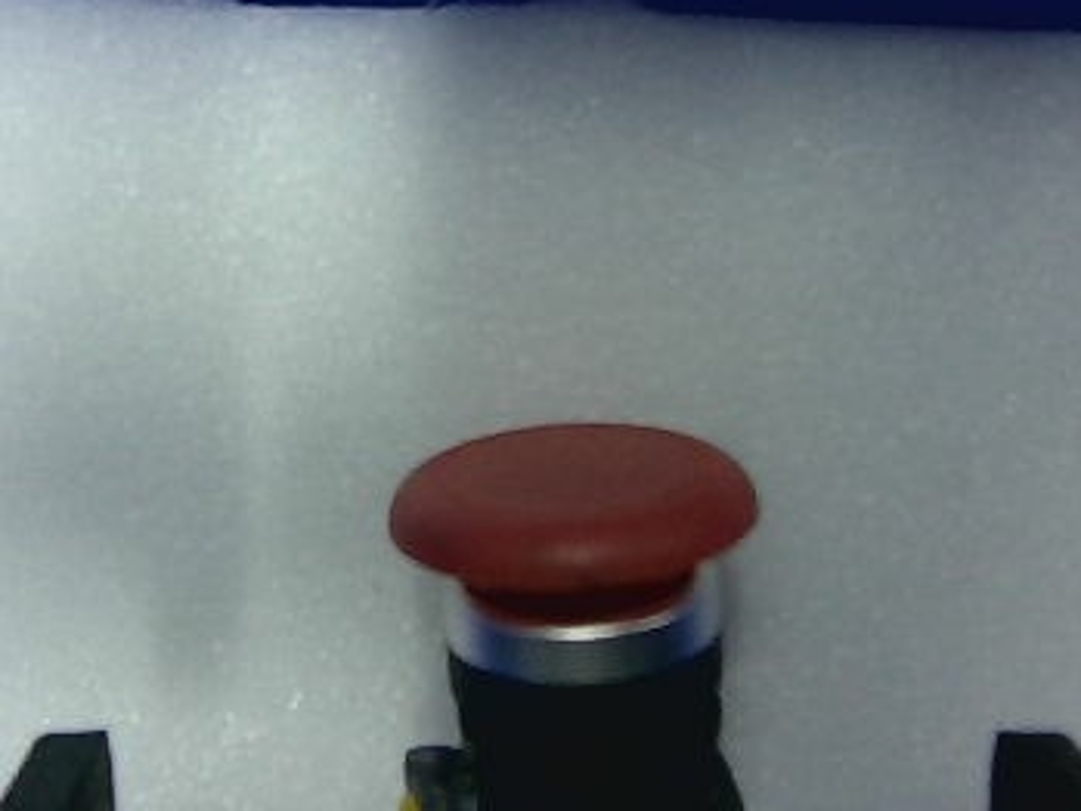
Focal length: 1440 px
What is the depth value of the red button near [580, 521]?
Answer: 14.2 centimeters
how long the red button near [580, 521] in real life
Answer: 3.7 centimeters
